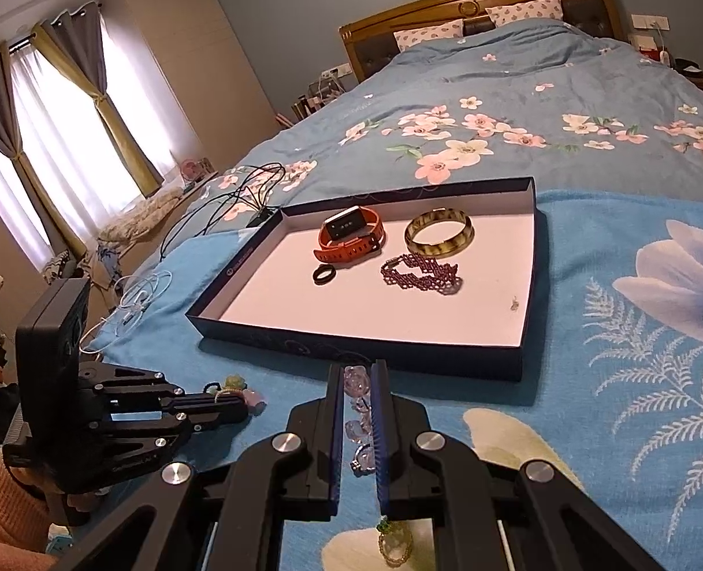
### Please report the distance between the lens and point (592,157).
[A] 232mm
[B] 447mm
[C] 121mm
B

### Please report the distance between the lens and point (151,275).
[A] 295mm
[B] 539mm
B

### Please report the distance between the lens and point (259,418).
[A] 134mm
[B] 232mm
B

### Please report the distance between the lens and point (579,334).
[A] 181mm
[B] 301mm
A

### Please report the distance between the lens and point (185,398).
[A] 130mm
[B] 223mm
B

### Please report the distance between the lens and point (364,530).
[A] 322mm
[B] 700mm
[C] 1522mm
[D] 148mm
D

